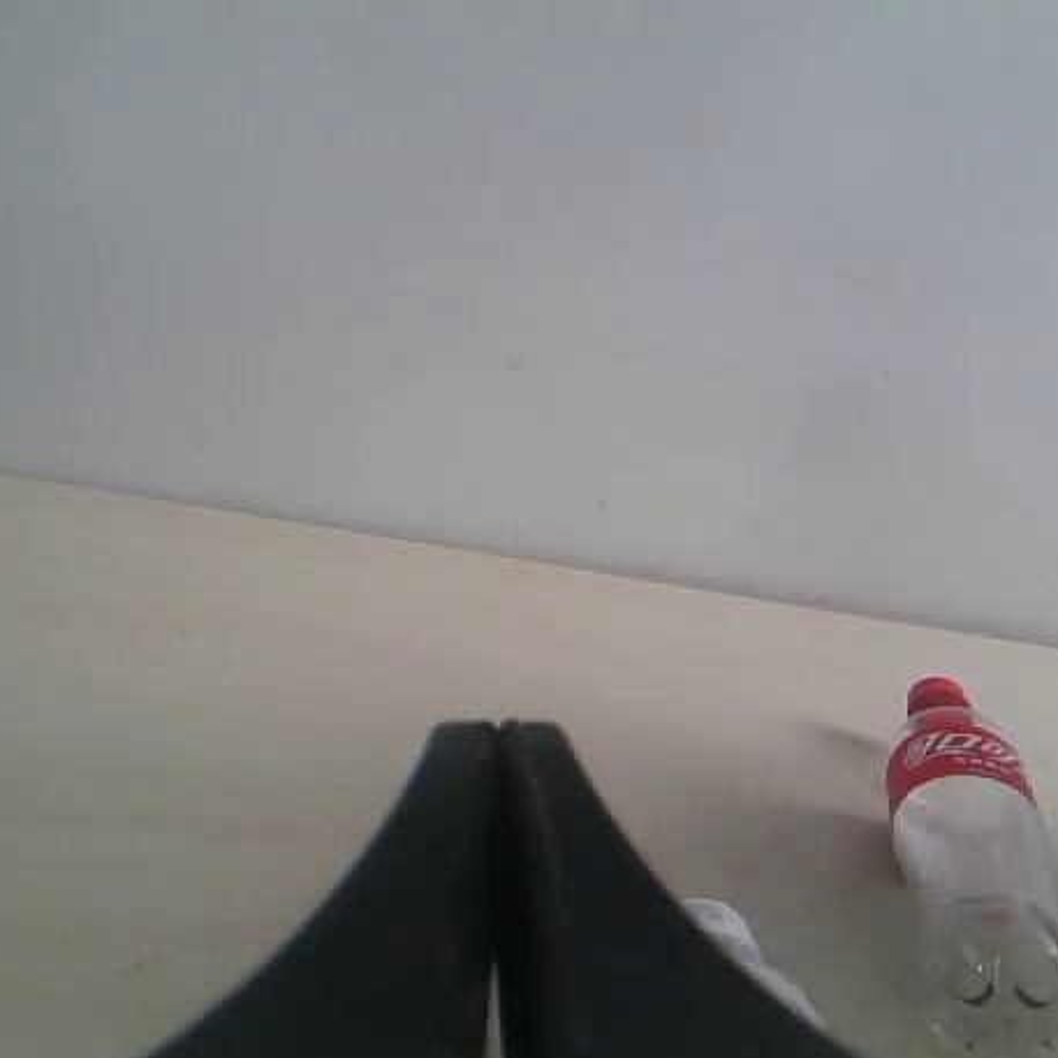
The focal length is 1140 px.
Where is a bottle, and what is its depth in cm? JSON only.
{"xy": [1012, 973], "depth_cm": 38.8}
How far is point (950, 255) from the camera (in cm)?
68.6
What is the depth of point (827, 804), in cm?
54.8
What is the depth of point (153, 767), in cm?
45.6
